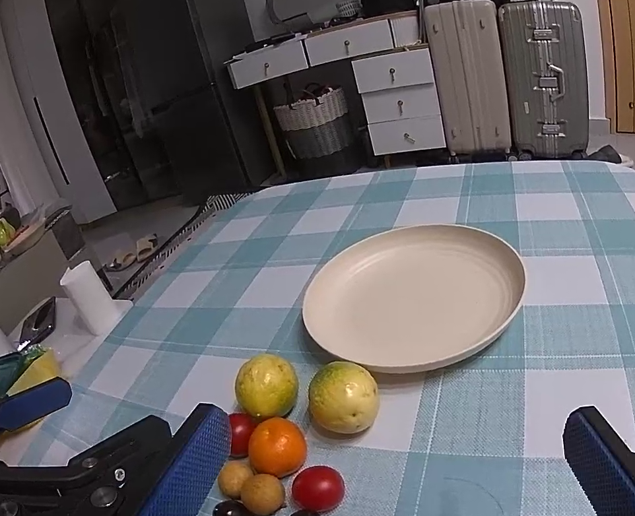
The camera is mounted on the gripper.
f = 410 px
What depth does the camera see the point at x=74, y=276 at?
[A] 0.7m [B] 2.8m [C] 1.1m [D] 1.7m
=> A
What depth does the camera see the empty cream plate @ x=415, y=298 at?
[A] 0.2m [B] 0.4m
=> B
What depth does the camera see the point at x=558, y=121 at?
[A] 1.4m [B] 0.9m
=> A
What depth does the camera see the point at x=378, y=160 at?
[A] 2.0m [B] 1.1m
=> A
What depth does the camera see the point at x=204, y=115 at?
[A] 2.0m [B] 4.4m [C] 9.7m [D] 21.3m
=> A
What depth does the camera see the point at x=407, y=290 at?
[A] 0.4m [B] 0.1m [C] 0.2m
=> A
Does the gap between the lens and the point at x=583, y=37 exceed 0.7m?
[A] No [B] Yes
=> B
